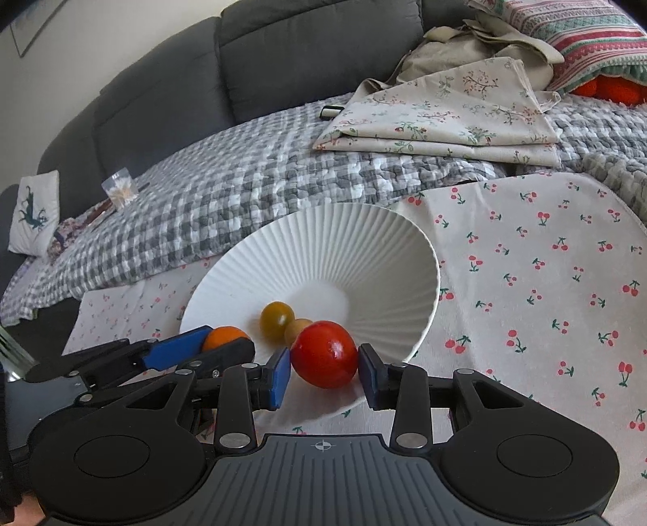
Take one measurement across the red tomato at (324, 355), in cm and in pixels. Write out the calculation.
Physical size ~ 3.0 cm
Edges: (309, 382), (342, 327)
Apparent size = sqrt((342 - 309)**2 + (382 - 327)**2) = 64 px
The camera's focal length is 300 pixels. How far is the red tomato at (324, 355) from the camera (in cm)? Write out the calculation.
Distance from the camera = focal length * physical size / apparent size = 300 * 3.0 / 64 = 14.1 cm
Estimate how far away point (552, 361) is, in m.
0.152
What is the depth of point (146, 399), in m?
0.070
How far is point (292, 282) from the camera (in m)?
0.282
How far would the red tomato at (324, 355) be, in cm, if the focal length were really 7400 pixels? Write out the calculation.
Distance from the camera = focal length * physical size / apparent size = 7400 * 3.0 / 64 = 346.9 cm
